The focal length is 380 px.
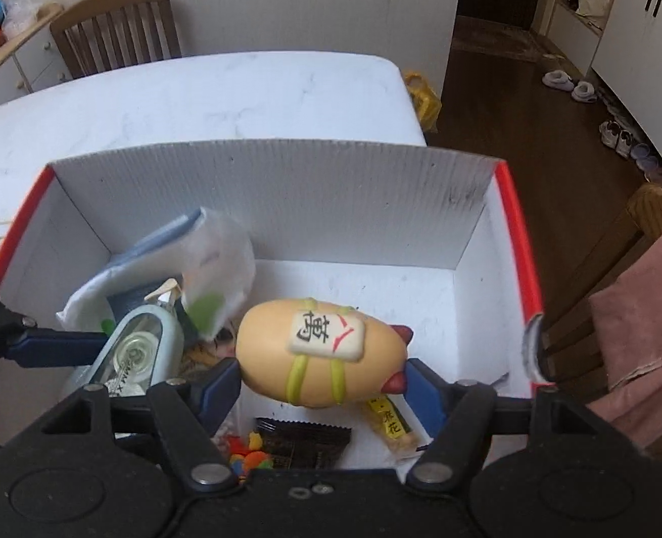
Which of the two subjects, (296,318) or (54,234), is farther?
(54,234)

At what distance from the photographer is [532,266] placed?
0.470ft

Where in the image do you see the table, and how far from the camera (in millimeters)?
[180, 99], 397 millimeters

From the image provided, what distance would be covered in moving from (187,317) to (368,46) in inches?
46.53

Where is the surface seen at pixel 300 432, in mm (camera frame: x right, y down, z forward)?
(-16, 89, 191)

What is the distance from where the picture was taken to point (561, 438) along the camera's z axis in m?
0.059

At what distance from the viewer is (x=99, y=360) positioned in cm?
15.3

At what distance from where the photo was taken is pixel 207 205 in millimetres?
225

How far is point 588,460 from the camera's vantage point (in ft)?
0.168

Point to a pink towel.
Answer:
(659, 296)

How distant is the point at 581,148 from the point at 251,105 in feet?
5.820

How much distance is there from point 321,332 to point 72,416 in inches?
3.42

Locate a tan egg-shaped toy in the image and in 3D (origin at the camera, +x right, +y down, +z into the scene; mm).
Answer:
(316, 352), at (-5, 29, 130)

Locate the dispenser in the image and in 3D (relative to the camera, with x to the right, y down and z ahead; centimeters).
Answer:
(139, 352), at (-9.1, 3.9, 16.0)

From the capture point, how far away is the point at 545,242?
3.897 feet

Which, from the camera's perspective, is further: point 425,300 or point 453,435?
point 425,300

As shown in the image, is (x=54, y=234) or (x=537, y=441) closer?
(x=537, y=441)

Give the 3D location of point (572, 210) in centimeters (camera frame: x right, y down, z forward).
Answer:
(96.6, -23.9, 127.1)

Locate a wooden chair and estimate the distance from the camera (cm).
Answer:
(119, 29), 89.5 cm

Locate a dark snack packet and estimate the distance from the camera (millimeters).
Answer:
(301,443), 186 millimeters

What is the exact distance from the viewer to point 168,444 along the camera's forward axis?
6.2 centimetres

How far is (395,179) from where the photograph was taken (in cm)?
19.8

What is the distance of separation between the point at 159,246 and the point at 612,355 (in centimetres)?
49.0
